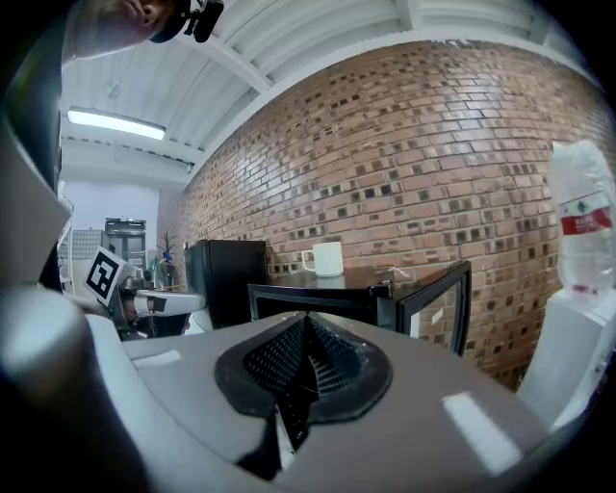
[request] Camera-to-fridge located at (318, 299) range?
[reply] 28.1 cm
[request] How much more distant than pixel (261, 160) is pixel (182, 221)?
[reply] 111.3 cm
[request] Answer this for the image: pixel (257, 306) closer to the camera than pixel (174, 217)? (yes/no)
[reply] yes
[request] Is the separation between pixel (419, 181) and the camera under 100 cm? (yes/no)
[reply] yes
